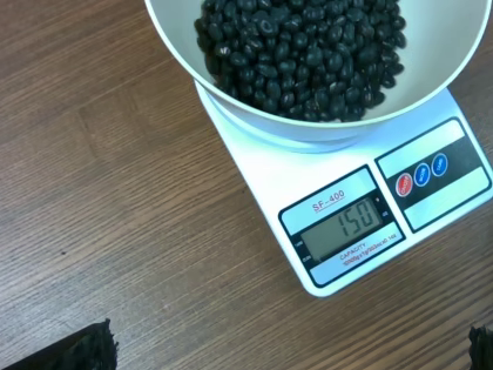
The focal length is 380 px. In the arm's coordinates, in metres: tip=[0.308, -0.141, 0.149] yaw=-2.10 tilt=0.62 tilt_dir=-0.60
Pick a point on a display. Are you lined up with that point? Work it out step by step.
Display: at (346, 230)
Going straight down, the gripper lands at: (287, 302)
Offset right in the picture ≈ 0.037 m
Offset up in the picture ≈ 0.047 m
Picture right, in the arm's axes = (cos(yaw), sin(yaw)) = (cos(-2.10), sin(-2.10)) = (-0.505, -0.863)
Picture up, in the arm's axes = (-sin(yaw), cos(yaw)) = (0.863, -0.505)
Move = offset right × picture right + offset up × picture up = 0.037 × (-0.505, -0.863) + 0.047 × (0.863, -0.505) = (0.022, -0.056) m
New position = tip + move = (0.308, -0.141) + (0.022, -0.056) = (0.330, -0.197) m
Distance to move = √(0.022² + (-0.056)²) = 0.060 m
Lined up (within 0.02 m)? 0.060 ≥ 0.02, so no
